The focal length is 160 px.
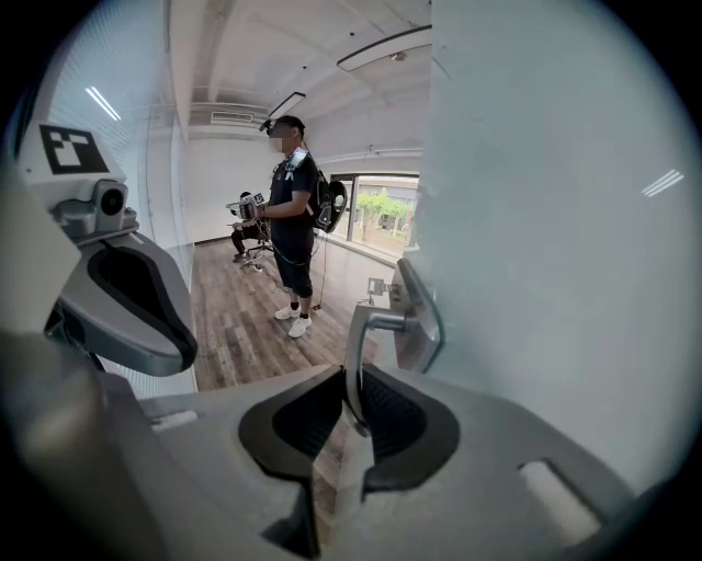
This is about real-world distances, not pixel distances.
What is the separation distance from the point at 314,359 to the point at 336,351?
7.75 inches

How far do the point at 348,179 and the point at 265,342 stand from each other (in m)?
3.904

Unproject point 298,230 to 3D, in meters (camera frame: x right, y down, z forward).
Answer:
(-0.349, -0.317, 1.025)

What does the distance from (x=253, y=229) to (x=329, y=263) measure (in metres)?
1.586

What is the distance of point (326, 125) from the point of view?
317.1 centimetres

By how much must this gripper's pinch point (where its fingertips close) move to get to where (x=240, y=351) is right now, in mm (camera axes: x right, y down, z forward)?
(-923, 542, 1064)

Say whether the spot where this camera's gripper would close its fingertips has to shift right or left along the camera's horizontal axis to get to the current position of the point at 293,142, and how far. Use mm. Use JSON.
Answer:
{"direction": "left", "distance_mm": 362}

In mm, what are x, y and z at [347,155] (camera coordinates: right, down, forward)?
(-124, -2678, 3090)

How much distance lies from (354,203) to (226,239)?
3438mm

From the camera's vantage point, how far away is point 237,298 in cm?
177.4

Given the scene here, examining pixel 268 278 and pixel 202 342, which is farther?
pixel 268 278

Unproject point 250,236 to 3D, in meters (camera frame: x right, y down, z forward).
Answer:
(-1.929, -0.823, 2.810)

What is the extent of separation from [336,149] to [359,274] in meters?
2.966

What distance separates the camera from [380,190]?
332.5 centimetres

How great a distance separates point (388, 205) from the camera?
3.298 m

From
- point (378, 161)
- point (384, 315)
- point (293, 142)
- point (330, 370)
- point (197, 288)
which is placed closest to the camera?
point (330, 370)

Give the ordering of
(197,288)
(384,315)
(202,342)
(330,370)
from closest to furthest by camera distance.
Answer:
(330,370) → (384,315) → (202,342) → (197,288)

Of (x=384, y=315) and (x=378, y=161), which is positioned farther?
(x=378, y=161)

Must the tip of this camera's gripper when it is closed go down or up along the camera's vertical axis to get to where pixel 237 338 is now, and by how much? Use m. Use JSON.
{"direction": "down", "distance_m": 0.473}

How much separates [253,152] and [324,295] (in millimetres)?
4176

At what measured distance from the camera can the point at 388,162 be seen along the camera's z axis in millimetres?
2758

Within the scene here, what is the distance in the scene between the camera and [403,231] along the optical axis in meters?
3.246

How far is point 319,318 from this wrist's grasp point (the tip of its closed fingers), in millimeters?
1625

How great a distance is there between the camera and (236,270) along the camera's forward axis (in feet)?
7.874

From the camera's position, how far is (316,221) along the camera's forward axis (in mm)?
1070

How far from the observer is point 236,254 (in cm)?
290.3

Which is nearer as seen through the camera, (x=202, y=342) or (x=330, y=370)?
(x=330, y=370)
